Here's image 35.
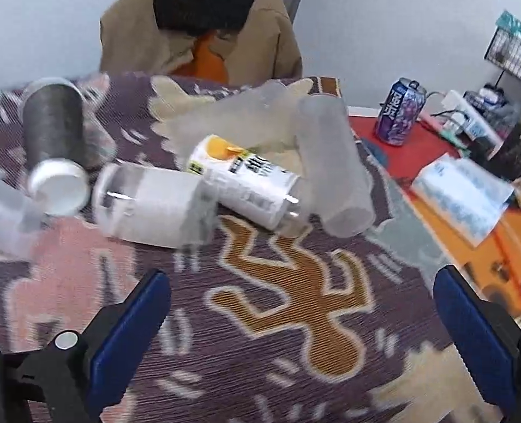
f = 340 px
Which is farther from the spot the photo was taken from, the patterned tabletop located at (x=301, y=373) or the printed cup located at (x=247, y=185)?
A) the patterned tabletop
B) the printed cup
B
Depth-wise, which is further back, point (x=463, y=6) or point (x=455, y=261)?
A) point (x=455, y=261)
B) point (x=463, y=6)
B
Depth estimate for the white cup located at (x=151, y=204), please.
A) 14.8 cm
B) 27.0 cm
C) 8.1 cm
B
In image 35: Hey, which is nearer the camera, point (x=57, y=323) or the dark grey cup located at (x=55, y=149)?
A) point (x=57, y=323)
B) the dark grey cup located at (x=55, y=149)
A
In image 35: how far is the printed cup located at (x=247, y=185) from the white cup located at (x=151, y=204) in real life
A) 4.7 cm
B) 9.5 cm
B
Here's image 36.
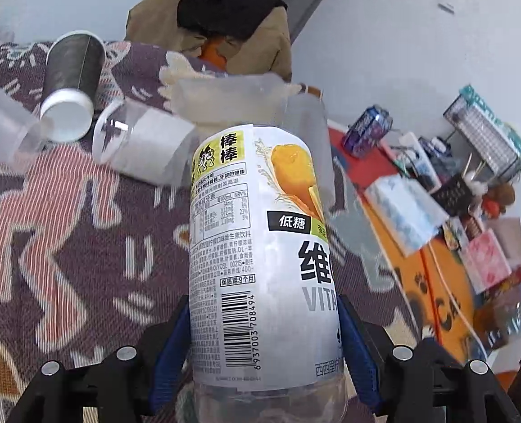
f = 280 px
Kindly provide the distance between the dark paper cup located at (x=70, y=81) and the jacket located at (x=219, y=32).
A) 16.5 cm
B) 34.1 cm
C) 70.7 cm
C
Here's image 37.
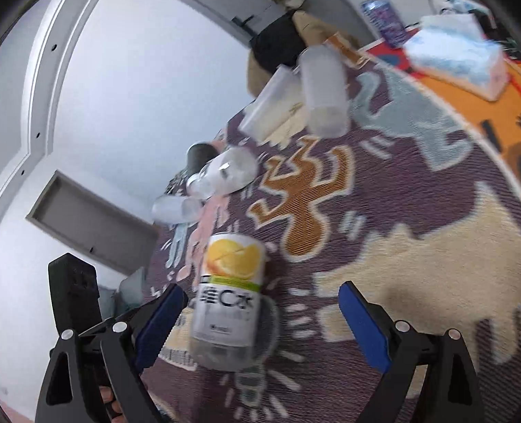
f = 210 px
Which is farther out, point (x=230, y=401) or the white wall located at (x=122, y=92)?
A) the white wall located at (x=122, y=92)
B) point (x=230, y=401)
A
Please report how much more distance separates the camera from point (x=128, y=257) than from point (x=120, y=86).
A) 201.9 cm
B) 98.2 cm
B
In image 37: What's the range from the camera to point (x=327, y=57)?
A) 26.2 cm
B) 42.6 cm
A
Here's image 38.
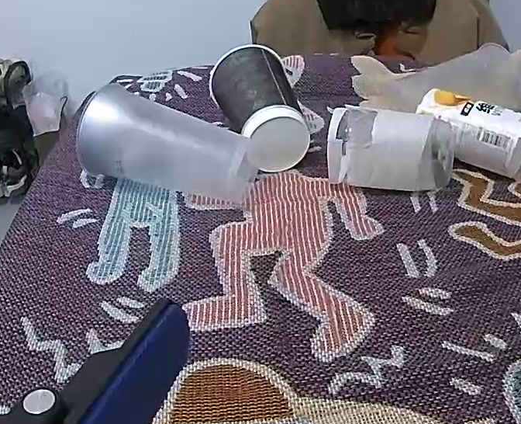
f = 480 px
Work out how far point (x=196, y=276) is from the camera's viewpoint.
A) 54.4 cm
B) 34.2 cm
B
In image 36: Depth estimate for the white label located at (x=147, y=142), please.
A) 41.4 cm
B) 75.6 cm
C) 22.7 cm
C
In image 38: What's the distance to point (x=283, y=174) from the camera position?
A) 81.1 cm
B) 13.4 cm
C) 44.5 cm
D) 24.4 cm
C
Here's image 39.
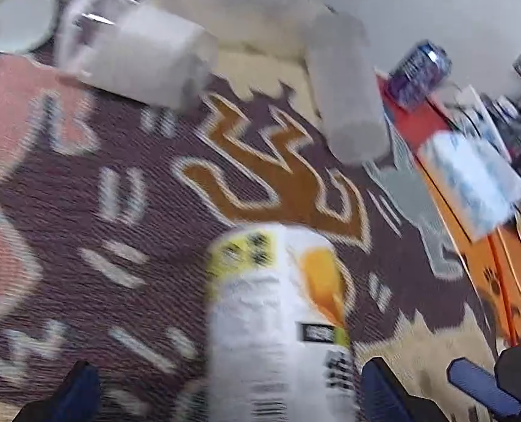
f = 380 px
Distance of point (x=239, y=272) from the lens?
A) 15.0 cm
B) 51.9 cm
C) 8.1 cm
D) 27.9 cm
A
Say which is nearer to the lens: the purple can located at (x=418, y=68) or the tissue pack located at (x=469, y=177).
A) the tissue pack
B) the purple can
A
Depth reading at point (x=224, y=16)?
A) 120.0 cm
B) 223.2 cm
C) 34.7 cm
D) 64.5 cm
C
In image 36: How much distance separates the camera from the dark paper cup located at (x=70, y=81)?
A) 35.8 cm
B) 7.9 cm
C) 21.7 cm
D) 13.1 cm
C
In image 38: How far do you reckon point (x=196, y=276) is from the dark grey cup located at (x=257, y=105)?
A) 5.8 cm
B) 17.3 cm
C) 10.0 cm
B
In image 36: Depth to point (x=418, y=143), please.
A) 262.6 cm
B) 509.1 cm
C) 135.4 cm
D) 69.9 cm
D
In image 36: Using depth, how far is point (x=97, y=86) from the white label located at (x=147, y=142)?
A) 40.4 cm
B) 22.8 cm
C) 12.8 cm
C
